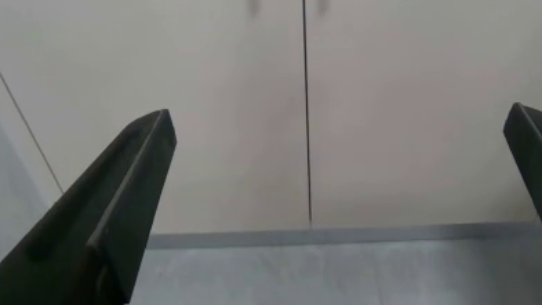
Estimate the camera's range to the surface at [466, 267]. Measure in centimeters. Leave out the unit.
=> 79.3
Which of the surface at [323, 167] and the tiled floor near [337, 289] is at the greater distance from the camera?
=> tiled floor near [337, 289]
I want to know how far the surface at [355, 191] is from the camera. Measure in centimeters. Leave out the unit.
=> 69.4
Farther one, the surface at [26, 193] or the surface at [273, 302]?
=> surface at [273, 302]
For this image, determine the depth of the surface at [516, 272]. Measure in centimeters. Leave out the unit.
=> 77.2
Distance of the surface at [192, 189] from the lens? Measure in centimeters. Leave out the unit.
=> 69.9
How far are the surface at [273, 302] and the tiled floor near [337, 289] from each other? Measure in centimeters. Leave out the unit.
=> 11.4
